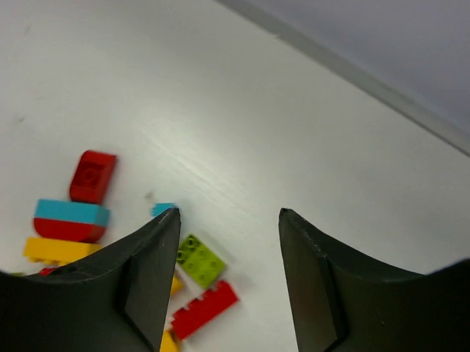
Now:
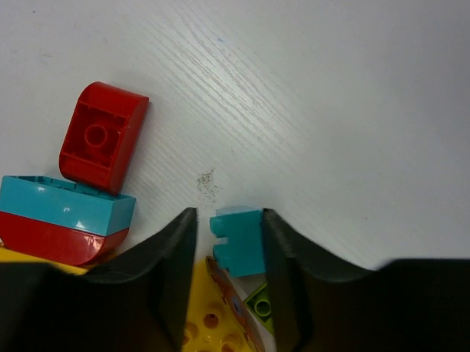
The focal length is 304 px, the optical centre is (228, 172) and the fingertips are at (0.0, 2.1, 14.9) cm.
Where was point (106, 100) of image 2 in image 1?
[94, 157]
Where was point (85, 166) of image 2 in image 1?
[82, 191]
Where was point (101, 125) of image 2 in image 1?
[91, 170]
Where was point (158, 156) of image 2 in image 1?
[122, 186]
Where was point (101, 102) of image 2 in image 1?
[92, 158]
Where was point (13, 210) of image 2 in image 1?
[43, 216]
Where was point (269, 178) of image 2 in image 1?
[185, 193]
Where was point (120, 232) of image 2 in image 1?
[101, 228]
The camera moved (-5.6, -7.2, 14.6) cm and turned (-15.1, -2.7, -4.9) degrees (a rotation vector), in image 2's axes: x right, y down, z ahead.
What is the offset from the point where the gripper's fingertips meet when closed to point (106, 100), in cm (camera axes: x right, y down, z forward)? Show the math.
Same point in image 1: (94, 157)
Lens distortion: small
With the camera's turn undone = (94, 157) rotated by (15.1, 2.7, 4.9) degrees = (109, 63)
Disparity in y = 63 - 100 = -37 px
Pixels from centre = 63 - 172 = -109 px
Depth = (focal length * move down - pixels from centre * move ahead) / disparity = (304 * (-7.2) - (-109) * 14.6) / (-37) = (-2188.8 - (-1591.4)) / (-37) = -597.4 / (-37) = 16.1 cm
Right of the camera = (x - centre x) * depth / focal length = (106 - 228) * 16.1 / 304 = -6.5 cm
Down from the camera = (y - centre y) * depth / focal length = (100 - 172) * 16.1 / 304 = -3.8 cm
From the fingertips = (right, down, depth) - fingertips = (-6.5, -3.8, 16.1) - (0.0, 2.1, 14.9) = (-6.5, -5.9, 1.2) cm
Would the fingertips close on that exact spot? no
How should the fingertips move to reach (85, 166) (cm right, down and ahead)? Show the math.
Same point in image 1: (82, 191)
Lens distortion: small
With the camera's turn undone = (82, 191) rotated by (15.1, 2.7, 4.9) degrees = (98, 98)
Disparity in y = 98 - 166 = -68 px
Pixels from centre = 98 - 172 = -74 px
Depth = (focal length * move down - pixels from centre * move ahead) / disparity = (304 * (-7.2) - (-74) * 14.6) / (-68) = (-2188.8 - (-1080.4)) / (-68) = -1108.4 / (-68) = 16.3 cm
Right of the camera = (x - centre x) * depth / focal length = (85 - 228) * 16.3 / 304 = -7.7 cm
Down from the camera = (y - centre y) * depth / focal length = (166 - 172) * 16.3 / 304 = -0.3 cm
From the fingertips = (right, down, depth) - fingertips = (-7.7, -0.3, 16.3) - (0.0, 2.1, 14.9) = (-7.7, -2.4, 1.4) cm
Would the fingertips close on that exact spot? no
